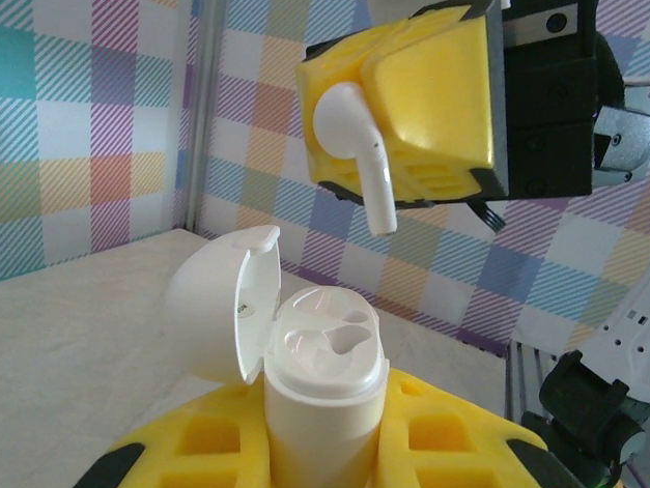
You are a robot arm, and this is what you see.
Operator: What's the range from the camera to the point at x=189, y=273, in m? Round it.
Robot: Looks like 0.07 meters.
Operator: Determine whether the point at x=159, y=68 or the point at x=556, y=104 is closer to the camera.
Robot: Going with the point at x=556, y=104.
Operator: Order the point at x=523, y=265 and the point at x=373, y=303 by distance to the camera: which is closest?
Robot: The point at x=523, y=265 sits closer.
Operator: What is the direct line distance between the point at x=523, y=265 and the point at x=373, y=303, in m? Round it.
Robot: It comes to 0.29 meters.
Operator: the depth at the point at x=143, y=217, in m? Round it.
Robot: Around 0.84 meters.
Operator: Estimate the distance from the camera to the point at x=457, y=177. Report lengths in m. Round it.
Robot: 0.10 meters from the camera.
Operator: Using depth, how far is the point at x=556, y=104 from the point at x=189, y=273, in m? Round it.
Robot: About 0.13 meters, straight-line.
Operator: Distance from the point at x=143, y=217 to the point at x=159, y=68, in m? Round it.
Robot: Approximately 0.29 meters.
